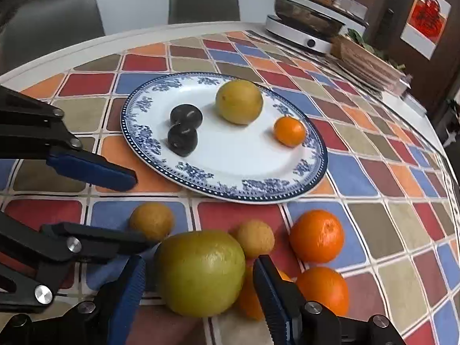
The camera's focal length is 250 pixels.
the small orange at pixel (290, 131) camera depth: 23.2 centimeters
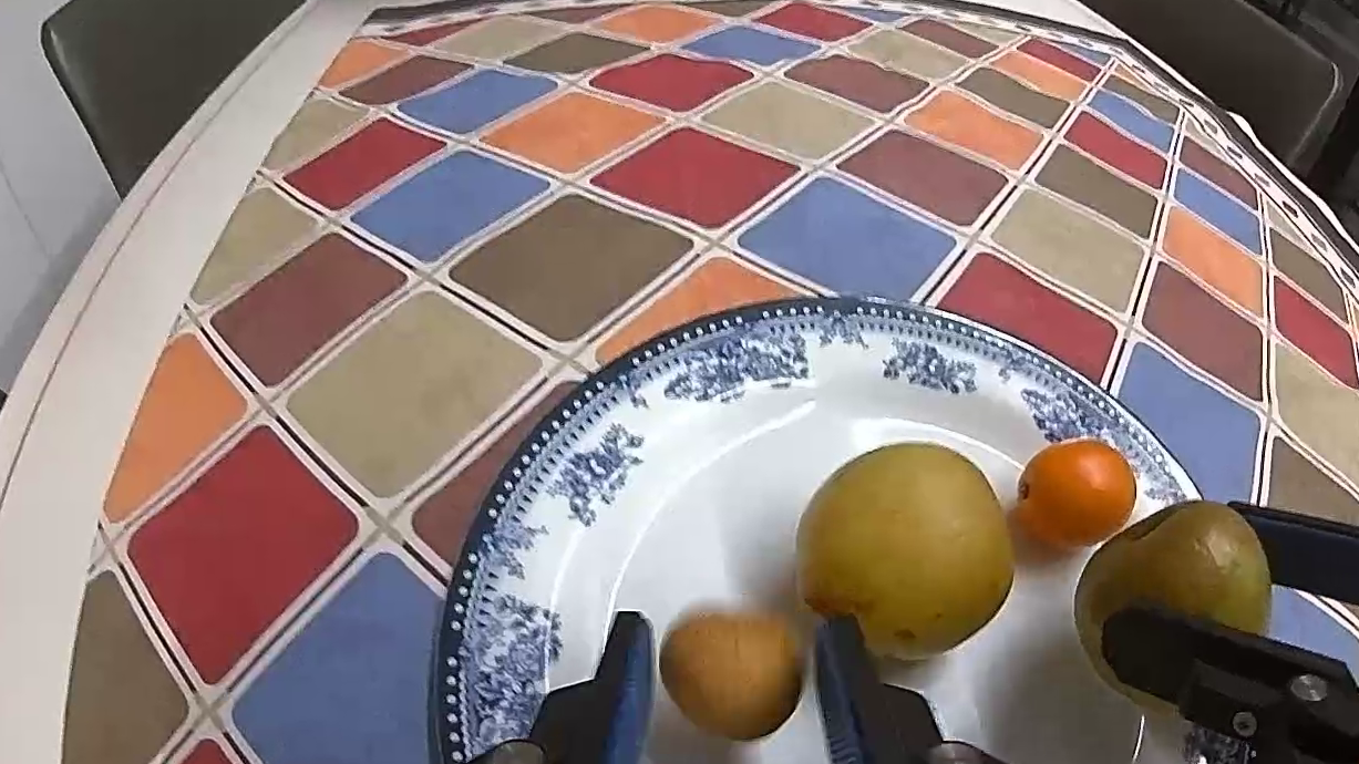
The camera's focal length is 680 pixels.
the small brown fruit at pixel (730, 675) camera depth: 10.9 centimeters
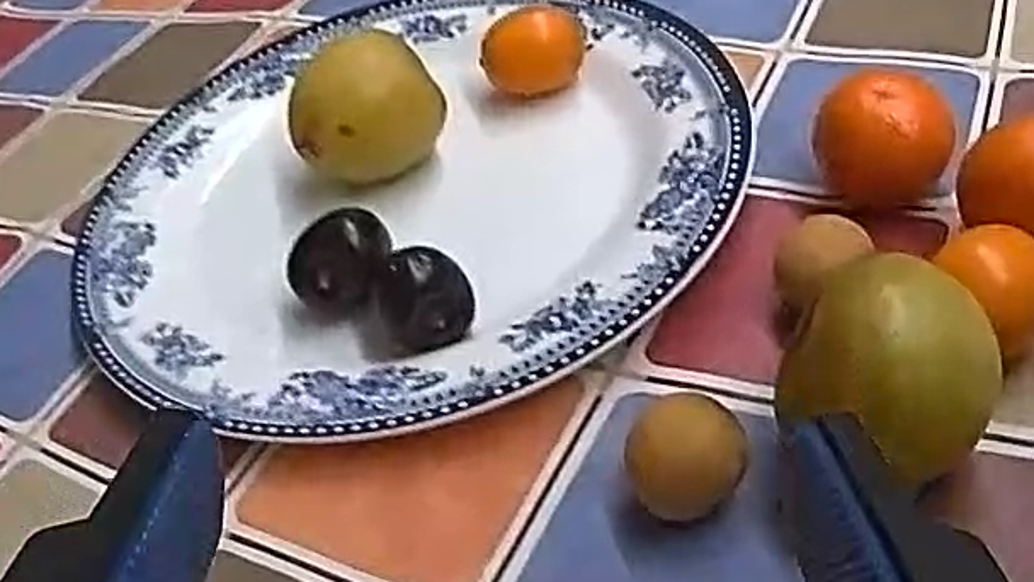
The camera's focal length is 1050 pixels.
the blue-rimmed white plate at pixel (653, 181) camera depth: 30.2 centimeters
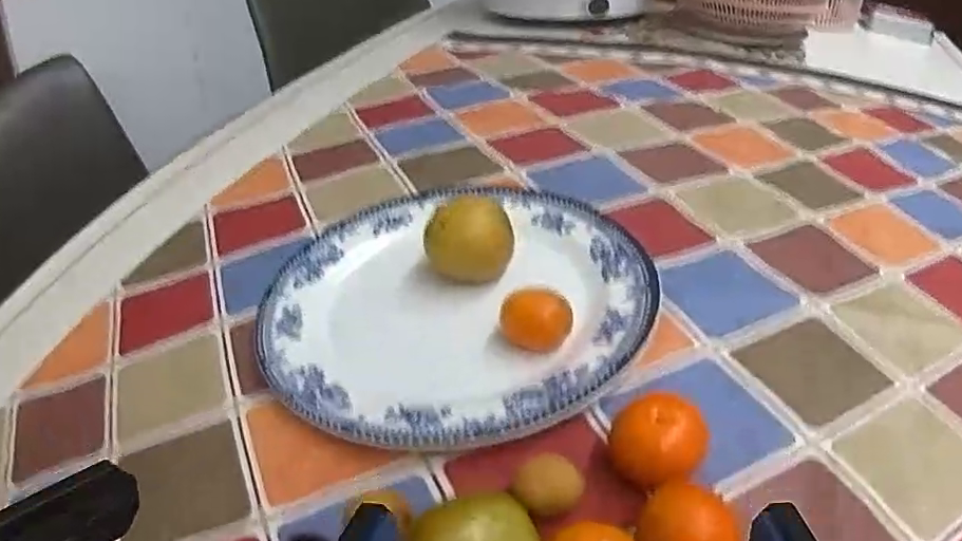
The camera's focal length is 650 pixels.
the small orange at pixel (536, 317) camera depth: 31.1 centimeters
